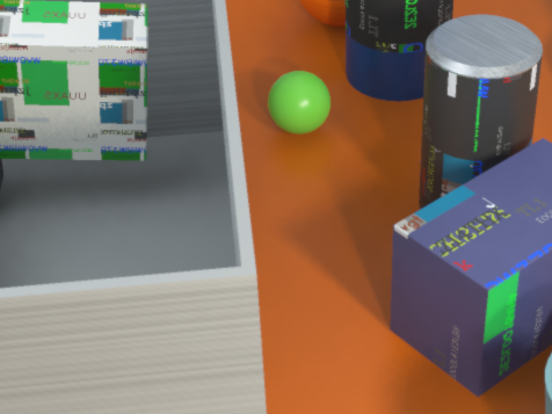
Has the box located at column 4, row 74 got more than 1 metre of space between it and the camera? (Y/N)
N
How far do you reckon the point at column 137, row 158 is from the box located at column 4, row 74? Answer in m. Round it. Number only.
0.10
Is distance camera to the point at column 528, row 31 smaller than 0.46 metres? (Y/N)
N
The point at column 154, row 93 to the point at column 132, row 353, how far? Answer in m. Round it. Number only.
0.42
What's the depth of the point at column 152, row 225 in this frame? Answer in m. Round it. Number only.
0.75
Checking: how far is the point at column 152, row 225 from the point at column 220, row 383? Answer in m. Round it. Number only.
0.35
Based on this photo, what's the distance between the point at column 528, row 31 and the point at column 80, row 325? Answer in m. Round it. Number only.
0.39
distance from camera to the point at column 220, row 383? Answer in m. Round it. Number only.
0.41
